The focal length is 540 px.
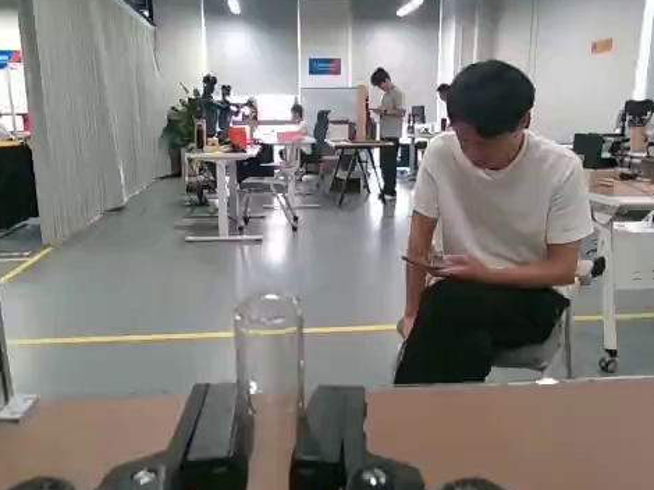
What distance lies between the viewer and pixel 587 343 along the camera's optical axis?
2.591 meters

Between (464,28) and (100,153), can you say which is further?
(464,28)

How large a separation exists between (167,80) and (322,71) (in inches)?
75.71

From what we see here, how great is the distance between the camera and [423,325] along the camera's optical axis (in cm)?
138.4

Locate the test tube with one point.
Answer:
[266,347]

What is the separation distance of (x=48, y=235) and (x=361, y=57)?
4127 millimetres

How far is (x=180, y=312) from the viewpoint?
9.806ft

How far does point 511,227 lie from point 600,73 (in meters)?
5.078

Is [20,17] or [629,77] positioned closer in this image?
[20,17]

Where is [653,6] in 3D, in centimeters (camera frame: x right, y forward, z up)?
(297.3, 494.6, 217.8)

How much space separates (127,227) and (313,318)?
283.2 centimetres

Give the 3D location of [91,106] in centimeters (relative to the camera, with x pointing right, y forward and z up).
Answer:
(-228.8, 513.1, 134.4)

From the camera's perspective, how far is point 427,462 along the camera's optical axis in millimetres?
538

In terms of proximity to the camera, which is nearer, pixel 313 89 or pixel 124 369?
pixel 124 369

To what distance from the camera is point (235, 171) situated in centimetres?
504.6

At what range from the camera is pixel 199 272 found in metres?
3.696

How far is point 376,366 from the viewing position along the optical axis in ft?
7.902

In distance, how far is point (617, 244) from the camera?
2339 millimetres
